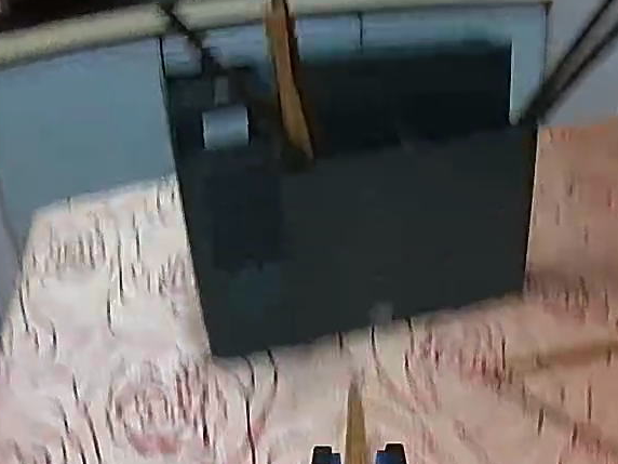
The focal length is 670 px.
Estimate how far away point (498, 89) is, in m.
0.40
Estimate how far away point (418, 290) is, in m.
0.41
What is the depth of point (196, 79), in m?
0.37
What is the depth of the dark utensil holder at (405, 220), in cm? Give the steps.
Real span ≈ 16.2 cm
Edges: (341, 54), (381, 322)
Span in the image = √((381 − 341)² + (322 − 54)²) = 271 px
Distance = focal length × real span / span in the image = 670 × 16.2 / 271 = 40.1 cm
